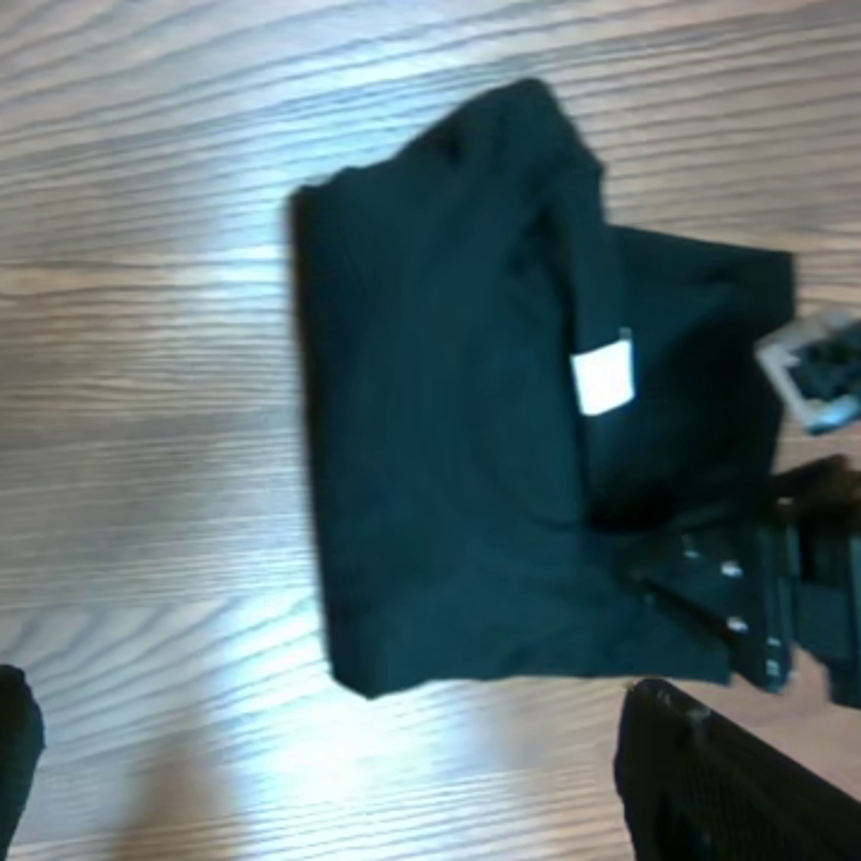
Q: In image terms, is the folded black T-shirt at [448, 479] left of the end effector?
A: no
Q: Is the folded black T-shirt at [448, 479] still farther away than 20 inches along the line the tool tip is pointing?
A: no
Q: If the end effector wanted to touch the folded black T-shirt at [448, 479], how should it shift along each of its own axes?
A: 2.2 inches right, then 4.3 inches down, then 9.9 inches forward
